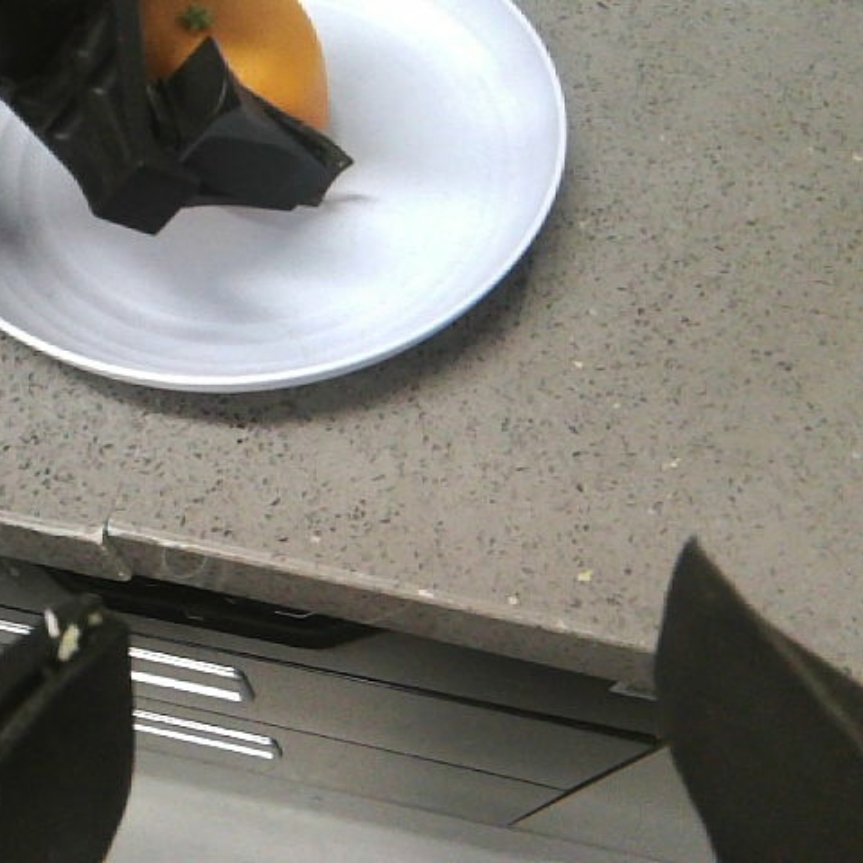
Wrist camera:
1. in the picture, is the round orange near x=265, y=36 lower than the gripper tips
no
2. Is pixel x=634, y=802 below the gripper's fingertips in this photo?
yes
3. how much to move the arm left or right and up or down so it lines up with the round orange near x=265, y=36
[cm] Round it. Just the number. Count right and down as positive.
-4, -8
